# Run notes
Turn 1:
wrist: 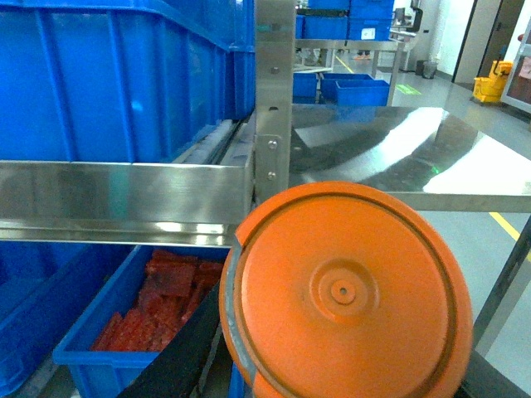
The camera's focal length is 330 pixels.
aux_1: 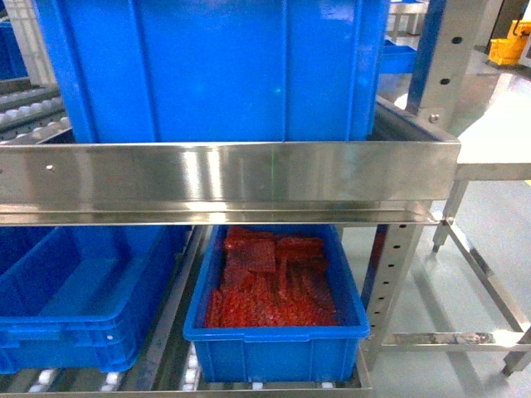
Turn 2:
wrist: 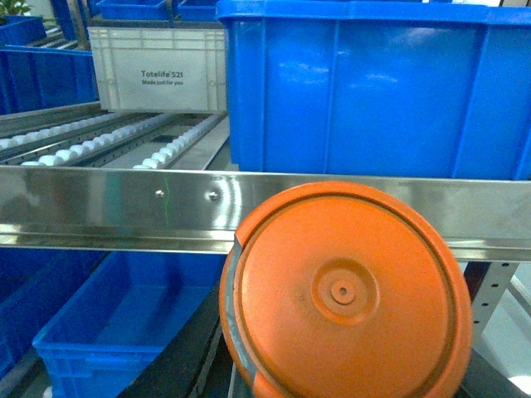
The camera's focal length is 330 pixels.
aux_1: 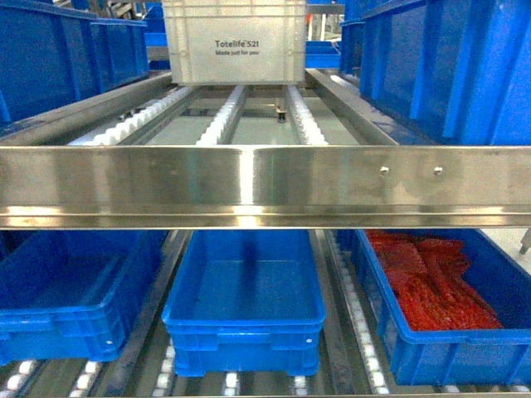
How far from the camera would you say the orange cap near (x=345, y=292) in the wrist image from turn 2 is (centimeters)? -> 6.3
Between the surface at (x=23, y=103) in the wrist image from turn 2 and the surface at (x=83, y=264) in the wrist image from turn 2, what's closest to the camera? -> surface at (x=23, y=103) in the wrist image from turn 2
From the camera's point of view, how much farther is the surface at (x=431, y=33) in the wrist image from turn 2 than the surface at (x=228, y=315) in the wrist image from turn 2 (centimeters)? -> 22.1
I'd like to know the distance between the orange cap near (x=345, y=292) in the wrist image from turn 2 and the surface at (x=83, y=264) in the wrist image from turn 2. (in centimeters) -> 116.1
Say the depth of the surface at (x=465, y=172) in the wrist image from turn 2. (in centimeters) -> 34.1
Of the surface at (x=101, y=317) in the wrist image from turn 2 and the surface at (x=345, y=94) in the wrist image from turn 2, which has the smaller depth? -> surface at (x=345, y=94) in the wrist image from turn 2
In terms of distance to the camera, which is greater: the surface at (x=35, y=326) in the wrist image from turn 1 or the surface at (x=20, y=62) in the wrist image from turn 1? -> surface at (x=35, y=326) in the wrist image from turn 1
